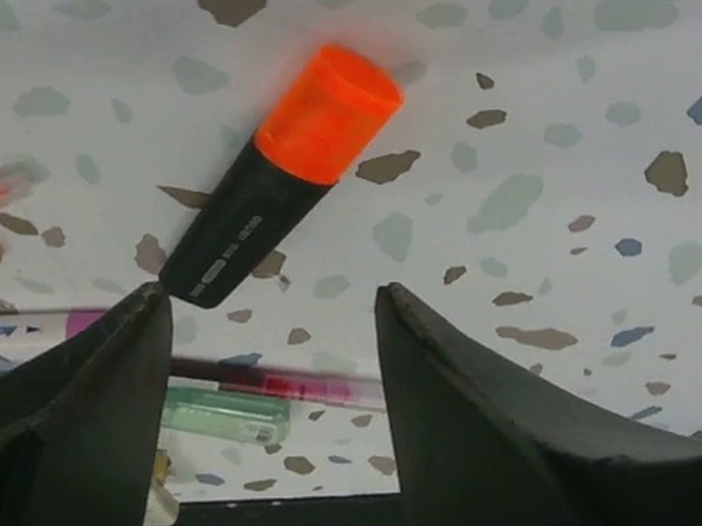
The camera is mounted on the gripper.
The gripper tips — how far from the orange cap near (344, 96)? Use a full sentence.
The separation between the fingertips and the orange cap near (344, 96) measures 5.4 centimetres.
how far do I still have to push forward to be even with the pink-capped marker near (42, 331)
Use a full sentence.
Along the gripper's pointing direction, the pink-capped marker near (42, 331) lies ahead of the fingertips by 5.0 centimetres.
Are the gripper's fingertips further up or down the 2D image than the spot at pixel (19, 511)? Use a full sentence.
In the 2D image, the gripper's fingertips appear further up.
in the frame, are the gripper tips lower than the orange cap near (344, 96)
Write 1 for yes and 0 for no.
1.
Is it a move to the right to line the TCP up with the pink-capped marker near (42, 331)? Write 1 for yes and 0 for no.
0
